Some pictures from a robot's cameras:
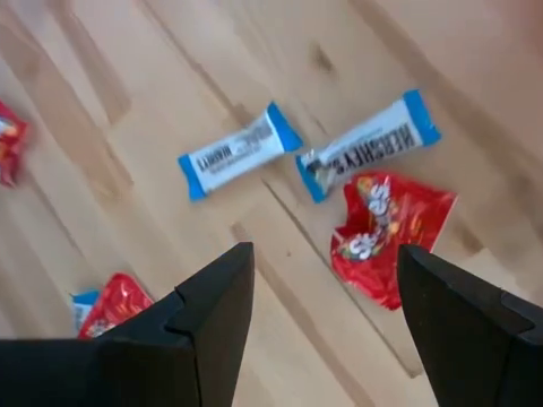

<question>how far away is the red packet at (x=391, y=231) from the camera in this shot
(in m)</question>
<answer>Approximately 0.213 m</answer>
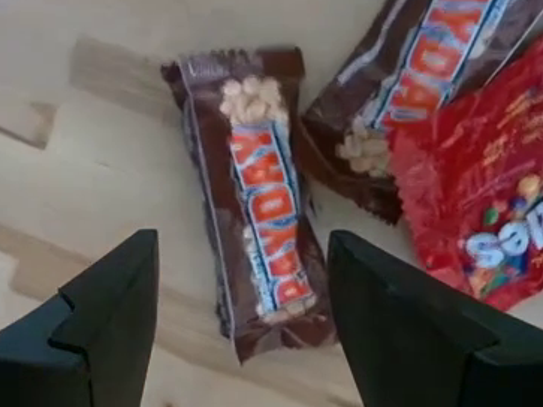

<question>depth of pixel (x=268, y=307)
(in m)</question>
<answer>Approximately 0.153 m</answer>
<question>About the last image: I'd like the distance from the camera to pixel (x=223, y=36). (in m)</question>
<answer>Approximately 0.152 m</answer>
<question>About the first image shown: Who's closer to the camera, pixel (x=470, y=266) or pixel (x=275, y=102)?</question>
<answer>Pixel (x=470, y=266)</answer>
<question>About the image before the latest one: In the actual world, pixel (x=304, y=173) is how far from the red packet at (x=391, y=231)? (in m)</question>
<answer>Approximately 0.066 m</answer>
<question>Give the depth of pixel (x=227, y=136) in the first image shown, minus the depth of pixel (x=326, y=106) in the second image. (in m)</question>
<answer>0.124 m</answer>
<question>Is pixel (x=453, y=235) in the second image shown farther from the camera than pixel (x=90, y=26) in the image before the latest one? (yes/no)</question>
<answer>No</answer>
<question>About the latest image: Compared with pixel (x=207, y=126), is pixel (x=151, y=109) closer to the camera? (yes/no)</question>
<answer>No</answer>
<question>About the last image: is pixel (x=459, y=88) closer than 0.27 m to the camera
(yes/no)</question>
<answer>Yes</answer>
